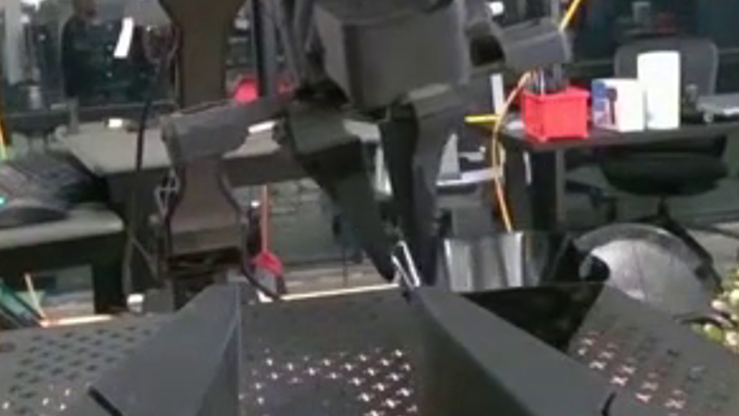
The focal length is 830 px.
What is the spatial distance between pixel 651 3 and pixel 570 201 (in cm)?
103.4

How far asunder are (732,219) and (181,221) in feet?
11.228

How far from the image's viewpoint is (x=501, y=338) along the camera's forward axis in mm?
91

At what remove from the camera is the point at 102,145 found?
137.1 centimetres

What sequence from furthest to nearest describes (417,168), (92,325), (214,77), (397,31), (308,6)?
1. (214,77)
2. (92,325)
3. (417,168)
4. (308,6)
5. (397,31)

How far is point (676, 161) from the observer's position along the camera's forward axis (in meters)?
3.618

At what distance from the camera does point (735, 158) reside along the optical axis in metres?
3.658

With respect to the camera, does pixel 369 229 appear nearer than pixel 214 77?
Yes

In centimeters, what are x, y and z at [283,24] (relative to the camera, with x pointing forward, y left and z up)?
(35.7, 3.8, 8.1)

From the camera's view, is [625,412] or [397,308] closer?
[625,412]

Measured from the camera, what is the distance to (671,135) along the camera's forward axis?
299.3cm

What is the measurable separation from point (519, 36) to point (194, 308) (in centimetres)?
30.7

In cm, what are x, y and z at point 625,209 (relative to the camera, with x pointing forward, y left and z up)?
(365.9, -106.1, -0.1)

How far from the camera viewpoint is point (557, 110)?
2978mm

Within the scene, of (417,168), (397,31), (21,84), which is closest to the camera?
(397,31)

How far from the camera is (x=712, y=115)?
3.145 m

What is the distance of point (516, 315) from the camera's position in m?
0.352

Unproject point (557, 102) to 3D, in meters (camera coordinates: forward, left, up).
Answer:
(2.978, -0.640, 0.370)

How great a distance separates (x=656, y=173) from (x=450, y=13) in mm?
3497

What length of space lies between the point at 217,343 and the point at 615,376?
0.277 m

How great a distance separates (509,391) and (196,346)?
0.031 meters

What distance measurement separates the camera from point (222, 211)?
71.7 centimetres

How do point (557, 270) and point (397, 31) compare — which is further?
point (557, 270)
